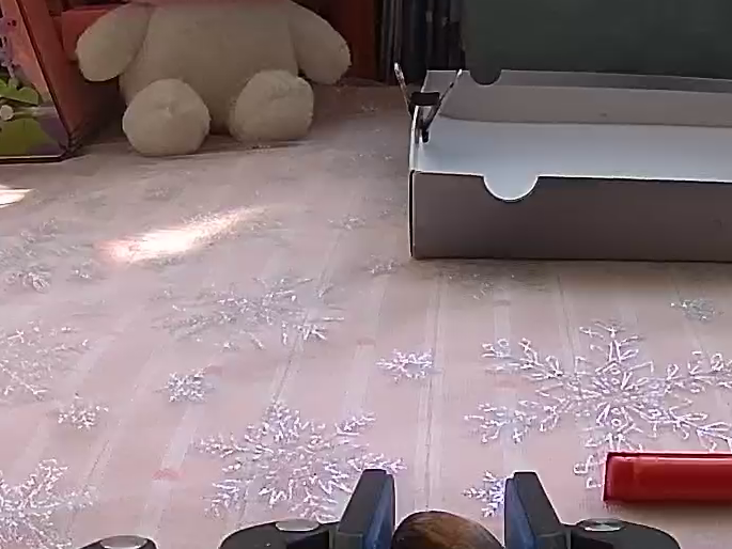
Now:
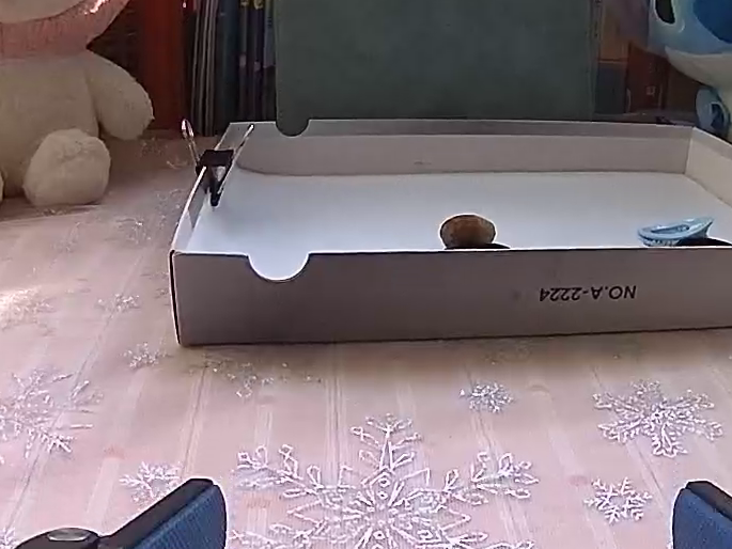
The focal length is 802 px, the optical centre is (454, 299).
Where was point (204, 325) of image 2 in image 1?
[439, 237]
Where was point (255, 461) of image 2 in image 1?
[499, 351]
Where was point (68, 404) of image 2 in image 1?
[316, 301]
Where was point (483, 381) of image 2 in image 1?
[690, 296]
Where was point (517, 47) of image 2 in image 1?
[692, 10]
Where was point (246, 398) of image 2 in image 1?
[482, 301]
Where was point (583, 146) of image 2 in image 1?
out of view
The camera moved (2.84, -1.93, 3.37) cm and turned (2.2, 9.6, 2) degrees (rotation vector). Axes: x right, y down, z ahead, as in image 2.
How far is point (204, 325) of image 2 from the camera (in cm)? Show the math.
In image 1: (439, 237)
Lens distortion: too large to triangulate
Depth ≈ 26.8 cm
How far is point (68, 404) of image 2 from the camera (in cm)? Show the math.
In image 1: (316, 301)
Lens distortion: too large to triangulate
Depth ≈ 23.3 cm
